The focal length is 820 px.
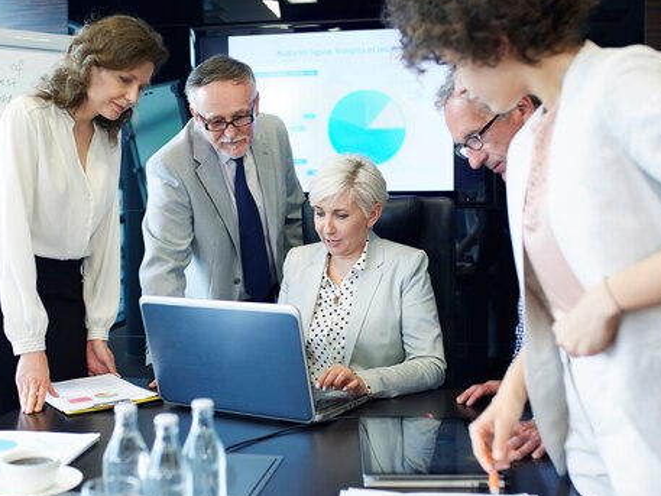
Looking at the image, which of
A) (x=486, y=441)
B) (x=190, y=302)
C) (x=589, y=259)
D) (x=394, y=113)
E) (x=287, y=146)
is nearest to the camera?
(x=589, y=259)

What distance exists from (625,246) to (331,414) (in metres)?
0.77

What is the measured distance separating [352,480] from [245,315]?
0.37 meters

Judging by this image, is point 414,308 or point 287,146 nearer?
point 414,308

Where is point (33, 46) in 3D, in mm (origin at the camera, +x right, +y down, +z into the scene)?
(-1261, -855, 3454)

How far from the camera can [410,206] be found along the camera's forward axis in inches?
92.6

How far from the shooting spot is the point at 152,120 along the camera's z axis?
367 centimetres

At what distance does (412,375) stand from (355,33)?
2118 mm

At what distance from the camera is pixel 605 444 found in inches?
43.3

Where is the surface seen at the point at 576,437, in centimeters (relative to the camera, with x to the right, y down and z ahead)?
(38, 29, 128)

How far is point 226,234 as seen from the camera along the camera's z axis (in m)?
2.47

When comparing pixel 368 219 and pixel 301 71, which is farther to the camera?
pixel 301 71

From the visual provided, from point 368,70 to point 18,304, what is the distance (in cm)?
214

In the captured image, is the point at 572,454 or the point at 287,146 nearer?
the point at 572,454

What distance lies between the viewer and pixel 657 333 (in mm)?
1011

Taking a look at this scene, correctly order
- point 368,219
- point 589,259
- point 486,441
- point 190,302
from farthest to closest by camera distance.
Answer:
1. point 368,219
2. point 190,302
3. point 486,441
4. point 589,259

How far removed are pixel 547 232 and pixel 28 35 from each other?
2926mm

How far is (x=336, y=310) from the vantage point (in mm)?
2218

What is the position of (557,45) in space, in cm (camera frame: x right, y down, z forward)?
(30, -27, 111)

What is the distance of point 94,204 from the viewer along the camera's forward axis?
206cm

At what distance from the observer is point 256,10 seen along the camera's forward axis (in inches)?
147

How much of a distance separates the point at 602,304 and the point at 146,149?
2985 mm

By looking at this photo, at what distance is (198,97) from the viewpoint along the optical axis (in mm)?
2308
